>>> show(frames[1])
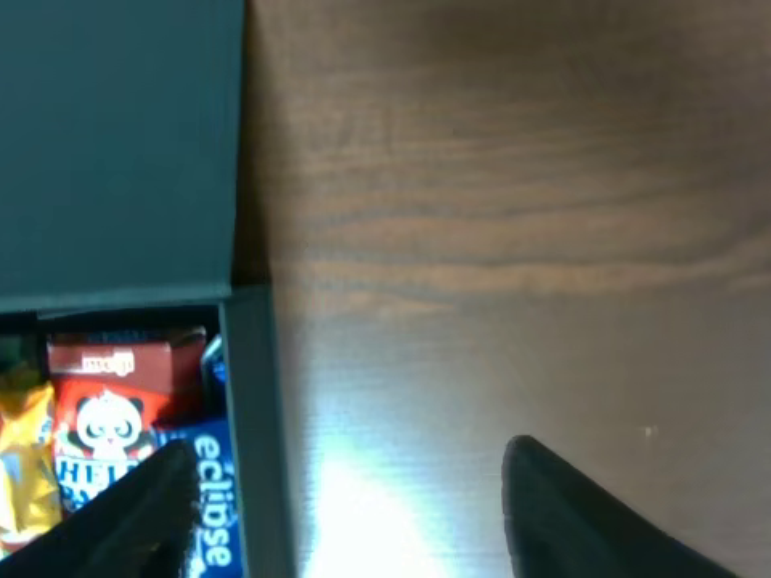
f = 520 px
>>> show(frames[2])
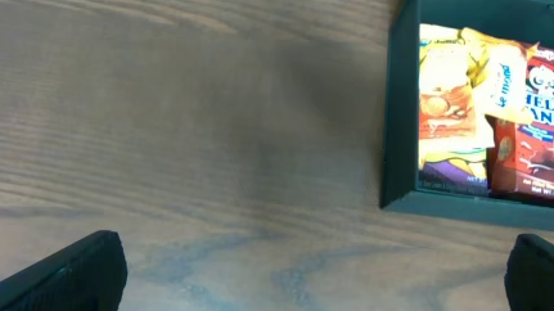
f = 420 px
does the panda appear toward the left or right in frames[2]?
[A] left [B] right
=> B
